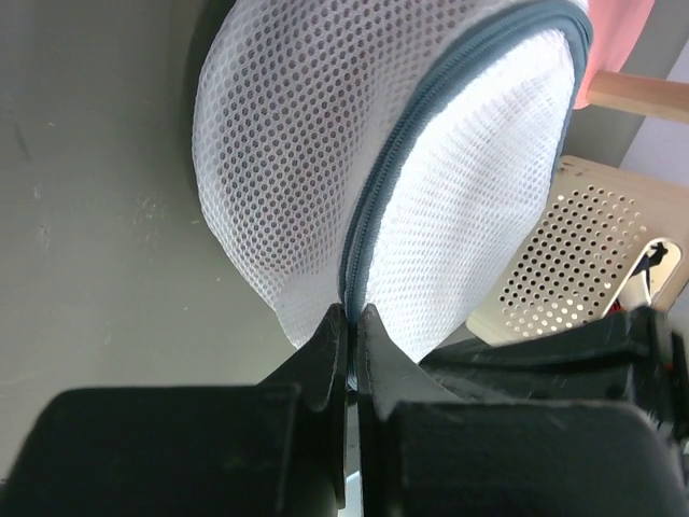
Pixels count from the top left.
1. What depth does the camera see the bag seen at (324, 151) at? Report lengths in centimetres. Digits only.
14.7
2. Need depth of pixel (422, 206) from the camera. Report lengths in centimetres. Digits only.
16.1
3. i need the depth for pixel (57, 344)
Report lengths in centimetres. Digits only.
19.0
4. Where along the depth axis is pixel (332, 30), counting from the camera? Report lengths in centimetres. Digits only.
13.6
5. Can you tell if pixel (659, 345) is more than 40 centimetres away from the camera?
no
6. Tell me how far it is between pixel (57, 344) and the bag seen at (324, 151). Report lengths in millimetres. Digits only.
152
